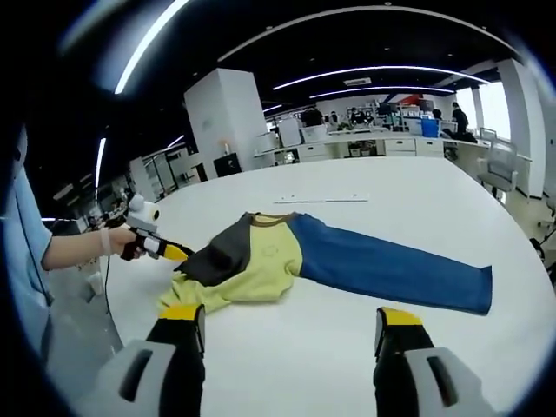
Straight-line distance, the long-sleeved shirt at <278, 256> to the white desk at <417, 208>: 33.6 centimeters.
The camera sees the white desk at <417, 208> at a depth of 35.4 centimeters.
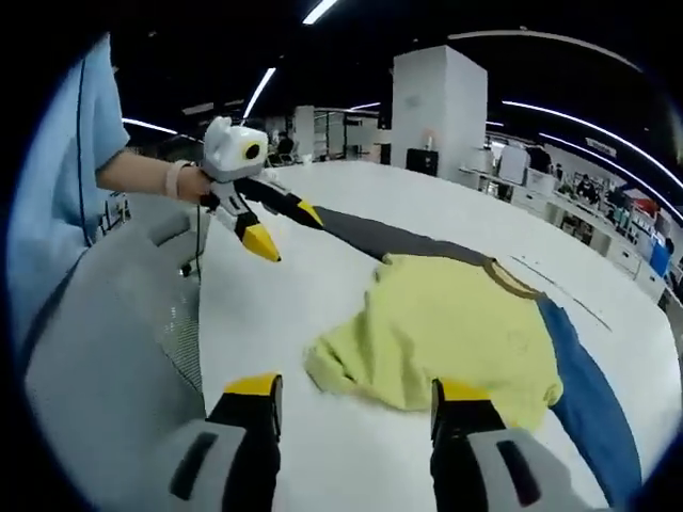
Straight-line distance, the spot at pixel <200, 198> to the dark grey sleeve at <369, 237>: 30.6 centimeters.
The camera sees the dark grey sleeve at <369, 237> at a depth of 42.9 centimeters.
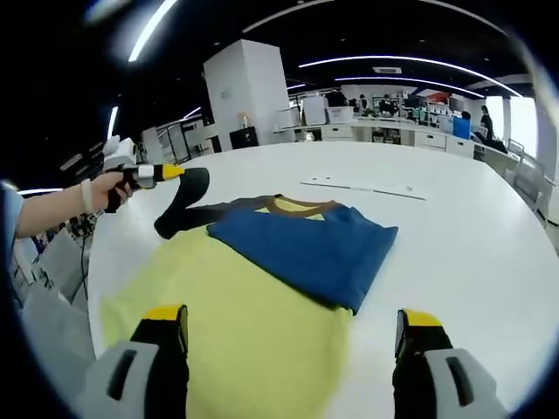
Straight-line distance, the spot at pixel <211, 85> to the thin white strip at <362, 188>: 329.7 centimeters.
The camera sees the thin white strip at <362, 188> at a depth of 37.1 centimeters.
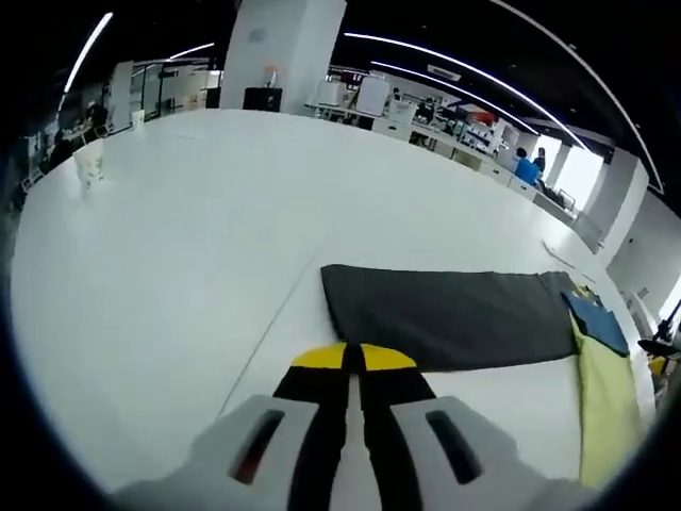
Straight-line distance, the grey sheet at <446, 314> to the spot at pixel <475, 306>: 4.3 centimeters.
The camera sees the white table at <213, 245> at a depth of 17.8 centimeters.
